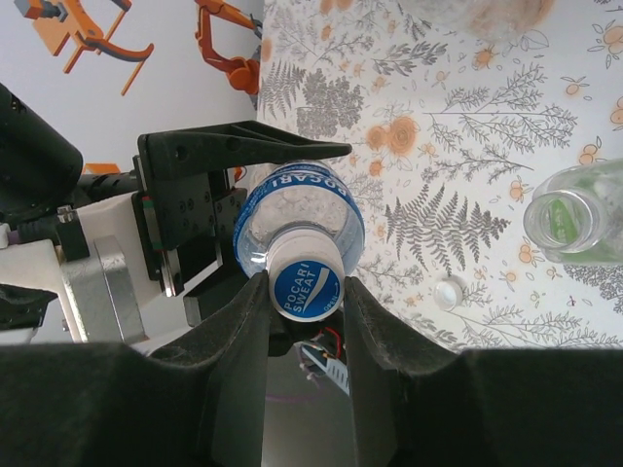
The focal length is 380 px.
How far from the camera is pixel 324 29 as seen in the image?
21.78 inches

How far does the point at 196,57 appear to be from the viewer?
70.1 centimetres

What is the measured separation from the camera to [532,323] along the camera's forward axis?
350 mm

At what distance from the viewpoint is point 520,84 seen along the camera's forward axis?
34.1 centimetres

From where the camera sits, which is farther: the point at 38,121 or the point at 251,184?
the point at 251,184

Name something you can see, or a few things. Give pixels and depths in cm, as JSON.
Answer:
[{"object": "blue-label bottle", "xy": [292, 198], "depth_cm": 17.2}, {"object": "loose white cap", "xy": [450, 292], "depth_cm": 41.4}, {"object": "green-tinted bottle", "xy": [575, 219], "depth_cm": 18.4}, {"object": "bottle cap", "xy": [307, 282], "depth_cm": 13.8}]

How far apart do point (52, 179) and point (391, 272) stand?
0.38 meters

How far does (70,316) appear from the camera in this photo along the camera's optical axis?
15.3cm

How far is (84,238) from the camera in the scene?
0.15 m

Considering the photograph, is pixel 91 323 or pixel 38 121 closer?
pixel 91 323

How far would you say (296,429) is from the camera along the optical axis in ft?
2.30

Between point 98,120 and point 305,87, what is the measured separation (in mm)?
350

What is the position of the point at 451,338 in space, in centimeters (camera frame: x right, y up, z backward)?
(15.3, -11.8, -42.3)

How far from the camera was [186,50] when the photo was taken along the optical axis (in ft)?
2.25

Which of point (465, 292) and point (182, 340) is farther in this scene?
point (465, 292)

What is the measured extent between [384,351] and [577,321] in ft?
1.07

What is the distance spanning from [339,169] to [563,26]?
0.30m

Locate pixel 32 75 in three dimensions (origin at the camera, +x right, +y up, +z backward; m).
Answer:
(-0.421, 0.235, -0.568)
